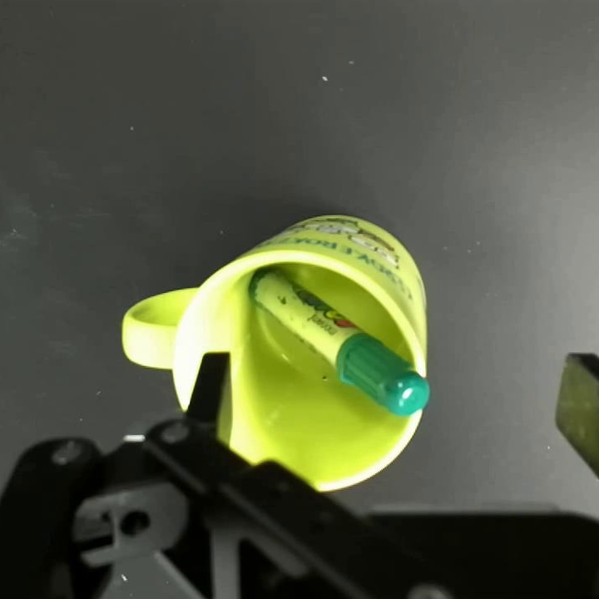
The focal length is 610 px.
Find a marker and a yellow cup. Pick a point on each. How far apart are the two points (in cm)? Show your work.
Marker: at (372, 368), depth ≈ 19.2 cm
Yellow cup: at (309, 425), depth ≈ 25.2 cm
Offset across the image ≈ 3.4 cm
Depth offset = 25.2 − 19.2 = 6.0 cm
Total distance = √(offset across the image² + depth offset²) = √(3.4² + 6.0²) = 6.9 cm
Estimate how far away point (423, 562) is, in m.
0.075
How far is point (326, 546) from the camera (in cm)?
8.0
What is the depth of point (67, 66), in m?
0.295
